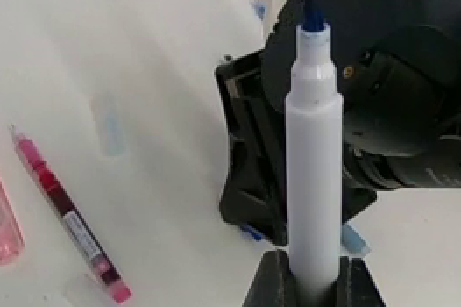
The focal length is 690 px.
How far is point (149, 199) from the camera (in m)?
0.415
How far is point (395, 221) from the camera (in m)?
0.491
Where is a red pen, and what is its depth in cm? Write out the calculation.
Location: (79, 230)
Edge pixels: (13, 129), (125, 301)
Size in pixels = sqrt((125 - 13)**2 + (301 - 129)**2) = 205 px
Actual size ~ 12.2 cm
Distance = focal length * actual size / size in pixels = 690 * 12.2 / 205 = 41.1 cm
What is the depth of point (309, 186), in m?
0.113
